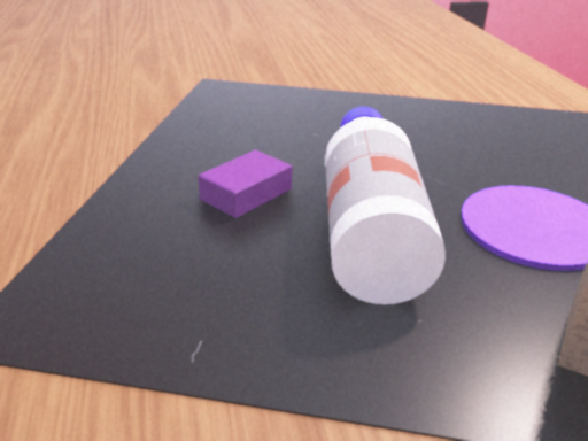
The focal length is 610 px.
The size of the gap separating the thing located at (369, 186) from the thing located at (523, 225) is 3.5 cm.
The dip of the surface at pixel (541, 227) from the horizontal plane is 0°.
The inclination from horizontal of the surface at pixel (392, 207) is 2°.
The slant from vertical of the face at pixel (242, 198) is 1°.
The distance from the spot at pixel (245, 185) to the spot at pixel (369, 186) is 9.5 cm.
